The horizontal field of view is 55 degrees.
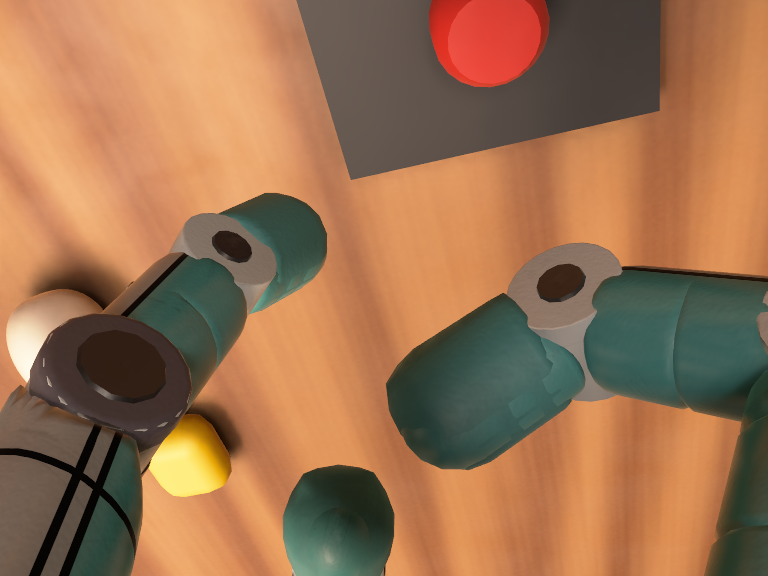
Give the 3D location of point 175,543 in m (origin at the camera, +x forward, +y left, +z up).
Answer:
(0.349, 0.099, -0.121)

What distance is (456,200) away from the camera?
0.233m

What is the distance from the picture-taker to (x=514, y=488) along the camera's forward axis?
0.333 meters

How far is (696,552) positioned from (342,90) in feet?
1.012

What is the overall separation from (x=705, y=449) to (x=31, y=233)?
28.1 centimetres

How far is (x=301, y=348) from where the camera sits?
27.2 cm

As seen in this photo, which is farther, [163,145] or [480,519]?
[480,519]

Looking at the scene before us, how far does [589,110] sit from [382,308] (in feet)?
0.321

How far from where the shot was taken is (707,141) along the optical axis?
0.734 ft

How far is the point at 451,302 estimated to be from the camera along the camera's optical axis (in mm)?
261

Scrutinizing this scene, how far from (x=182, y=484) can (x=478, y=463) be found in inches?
9.04

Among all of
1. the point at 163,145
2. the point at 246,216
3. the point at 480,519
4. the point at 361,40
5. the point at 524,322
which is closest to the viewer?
the point at 524,322

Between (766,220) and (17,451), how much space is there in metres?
0.243

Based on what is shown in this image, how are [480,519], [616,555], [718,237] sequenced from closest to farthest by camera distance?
[718,237]
[480,519]
[616,555]

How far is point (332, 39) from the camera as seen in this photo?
0.626ft

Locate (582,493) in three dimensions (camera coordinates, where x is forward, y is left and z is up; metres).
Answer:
(0.338, -0.091, -0.094)

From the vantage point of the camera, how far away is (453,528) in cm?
35.1

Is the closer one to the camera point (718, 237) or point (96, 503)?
point (96, 503)

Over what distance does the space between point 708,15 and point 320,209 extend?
0.123 metres

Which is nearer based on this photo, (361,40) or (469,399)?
(469,399)

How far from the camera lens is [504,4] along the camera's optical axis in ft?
0.549

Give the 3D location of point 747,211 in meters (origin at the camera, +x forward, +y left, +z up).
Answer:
(0.241, -0.119, 0.025)

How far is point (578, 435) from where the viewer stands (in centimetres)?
31.1
